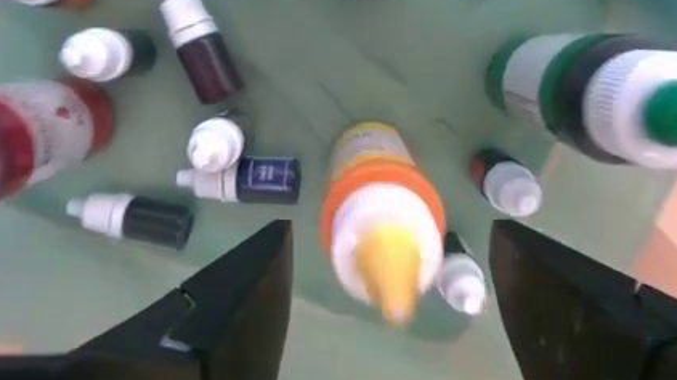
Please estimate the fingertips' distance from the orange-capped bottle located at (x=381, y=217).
1.5 cm
